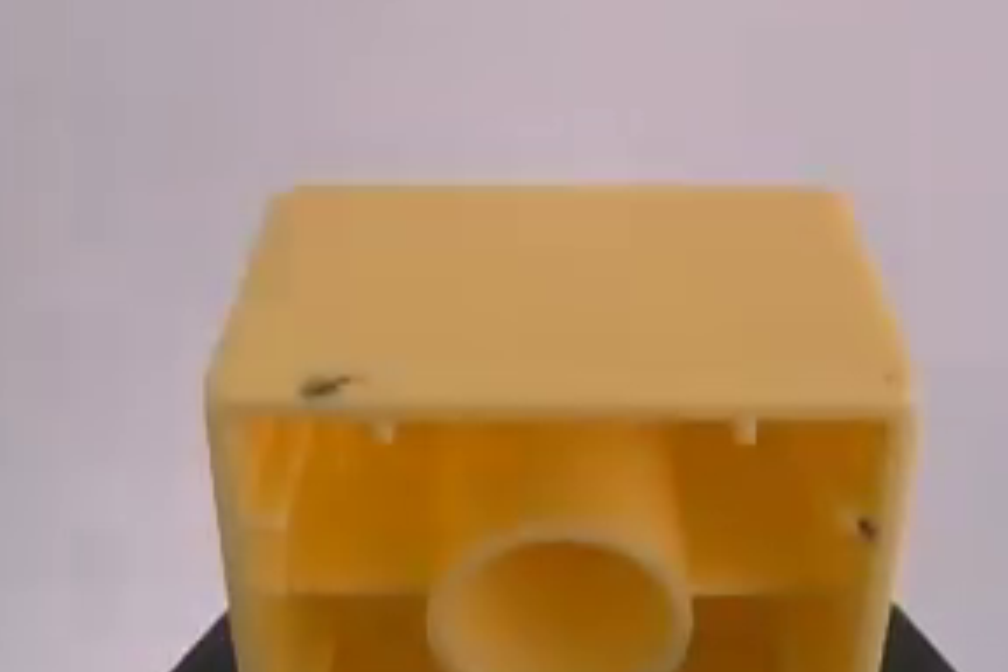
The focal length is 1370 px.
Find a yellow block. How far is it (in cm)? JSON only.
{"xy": [572, 292], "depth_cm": 6.5}
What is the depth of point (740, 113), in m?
0.38
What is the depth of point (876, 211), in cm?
39.3
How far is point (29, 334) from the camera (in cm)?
27.7
